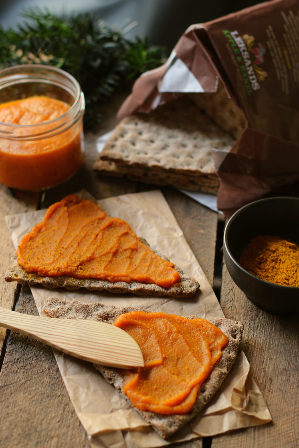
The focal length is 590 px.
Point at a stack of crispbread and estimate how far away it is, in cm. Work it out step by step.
Location: (167, 148)
Opposite edges: (102, 151), (233, 143)
Size in pixels = √((233 − 102)² + (151 − 143)²) = 131 px
Actual size ≈ 12.2 cm
Depth = focal length × actual size ÷ size in pixels = 590 × 12.2 ÷ 131 = 54.9 cm
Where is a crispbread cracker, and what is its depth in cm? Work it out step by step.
Location: (116, 380)
Opposite edges: (45, 306), (217, 388)
Size in pixels = √((217 − 45)² + (388 − 306)²) = 191 px
Actual size ≈ 13.3 cm
Depth = focal length × actual size ÷ size in pixels = 590 × 13.3 ÷ 191 = 41.1 cm
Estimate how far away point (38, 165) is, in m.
0.501
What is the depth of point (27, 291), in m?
0.456
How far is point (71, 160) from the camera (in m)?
0.522
